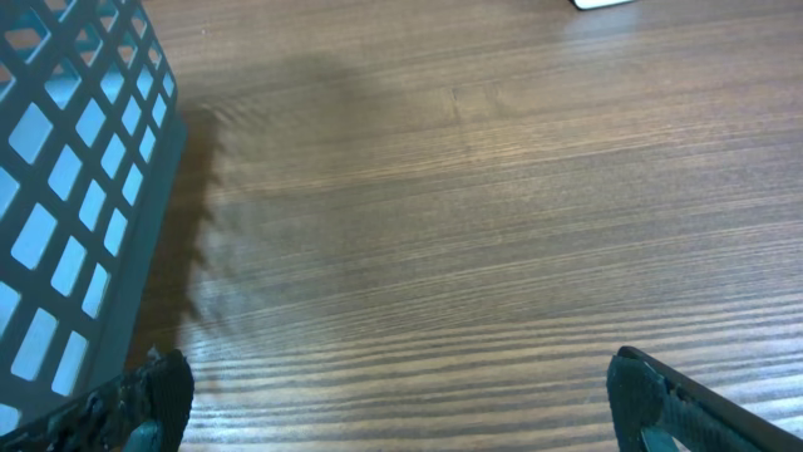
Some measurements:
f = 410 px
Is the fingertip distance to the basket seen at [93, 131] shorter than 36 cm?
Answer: Yes
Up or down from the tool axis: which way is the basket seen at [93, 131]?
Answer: Up
